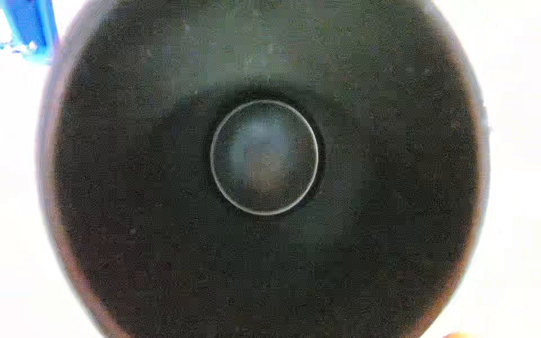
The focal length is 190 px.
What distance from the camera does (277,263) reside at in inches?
3.75

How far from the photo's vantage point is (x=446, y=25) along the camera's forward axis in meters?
0.049

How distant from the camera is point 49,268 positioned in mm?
217

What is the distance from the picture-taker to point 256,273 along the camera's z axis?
0.089 metres

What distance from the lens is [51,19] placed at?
19.4cm

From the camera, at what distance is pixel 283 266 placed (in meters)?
0.093

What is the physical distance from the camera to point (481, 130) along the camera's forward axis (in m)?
0.051

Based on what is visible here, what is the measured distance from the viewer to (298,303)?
0.236ft

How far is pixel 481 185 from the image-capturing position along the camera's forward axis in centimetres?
5.1

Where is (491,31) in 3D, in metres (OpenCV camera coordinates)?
(0.274, -0.156, 0.234)
